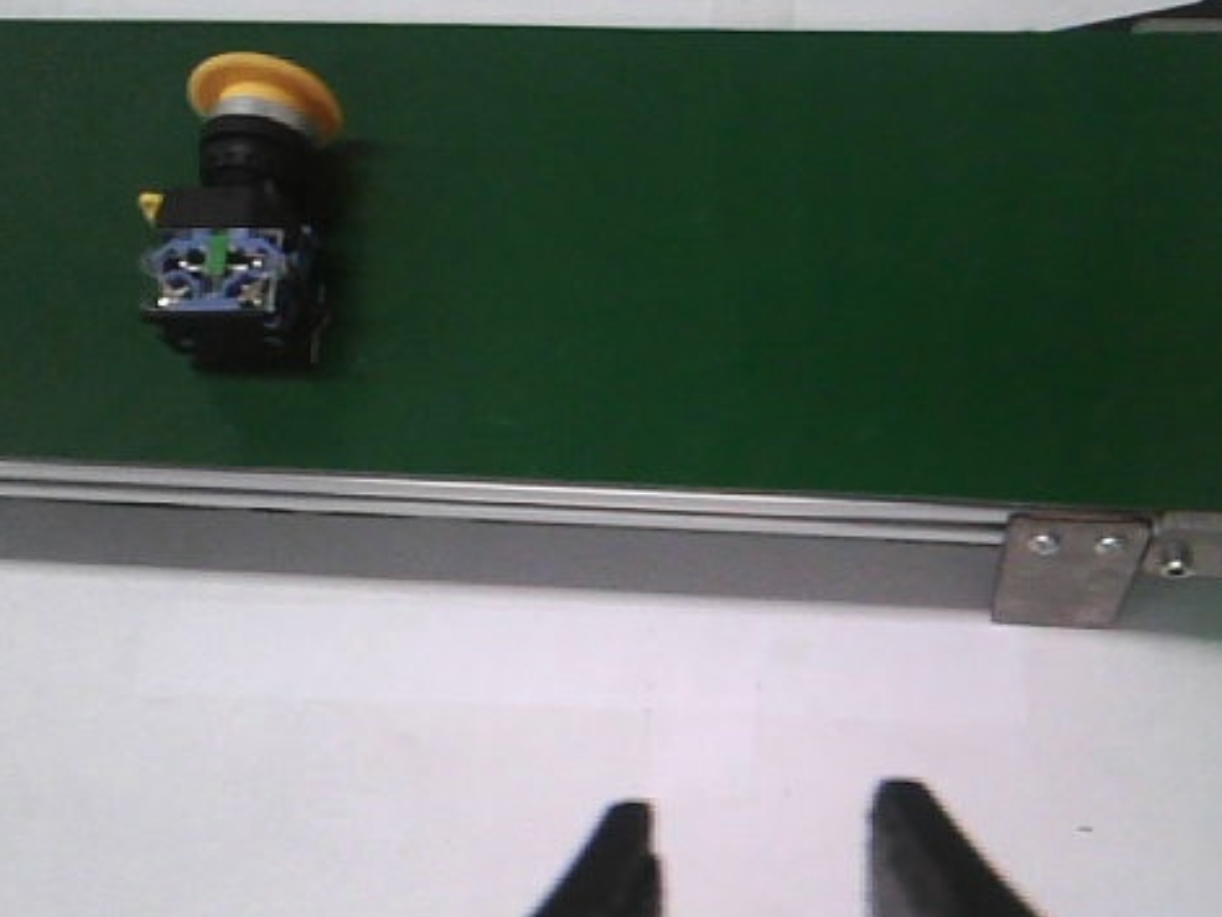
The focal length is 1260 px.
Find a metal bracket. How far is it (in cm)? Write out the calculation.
Pixel: (1067, 568)
Opposite edges: (1000, 565), (1137, 573)
Size in pixels = √((1137 − 1000)² + (573 − 565)²) = 137 px
Actual size ≈ 3.4 cm
Distance = focal length × actual size / size in pixels = 1260 × 3.4 / 137 = 31.3 cm
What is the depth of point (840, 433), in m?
0.315
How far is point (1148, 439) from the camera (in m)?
0.308
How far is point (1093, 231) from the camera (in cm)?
33.3
